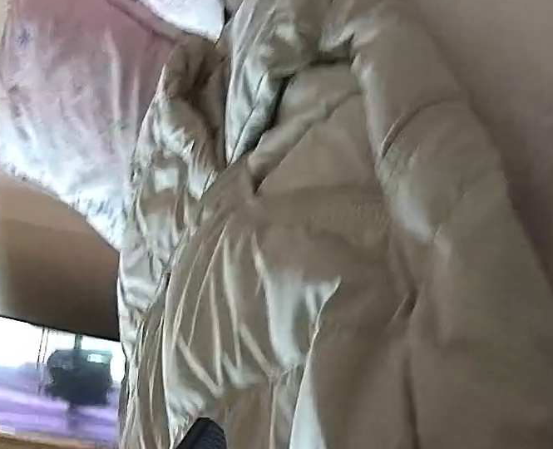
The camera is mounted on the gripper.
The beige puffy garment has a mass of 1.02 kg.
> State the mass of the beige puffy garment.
The beige puffy garment has a mass of 1.02 kg.
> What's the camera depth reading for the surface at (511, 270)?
0.103 m.
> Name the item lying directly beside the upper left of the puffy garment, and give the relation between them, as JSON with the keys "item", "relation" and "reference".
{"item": "pale pink fabric", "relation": "next to", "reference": "puffy garment"}
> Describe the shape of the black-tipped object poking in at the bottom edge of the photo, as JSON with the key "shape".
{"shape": "narrow with a rounded tip"}
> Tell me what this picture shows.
A shiny beige puffer jacket fills most of the view, with pale pink fabric at the upper left, a blurry dark object near a purple area at the lower left, and a dark gripper tip at the bottom edge.
